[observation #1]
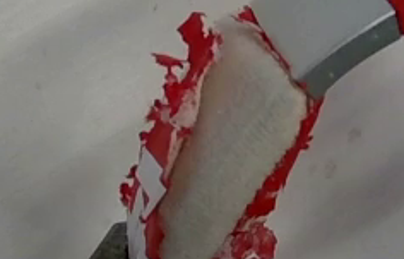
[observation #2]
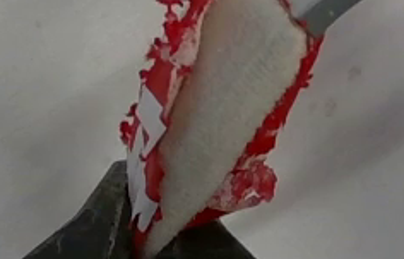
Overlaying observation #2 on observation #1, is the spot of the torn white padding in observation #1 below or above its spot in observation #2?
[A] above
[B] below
B
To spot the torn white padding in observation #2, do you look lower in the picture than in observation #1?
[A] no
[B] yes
A
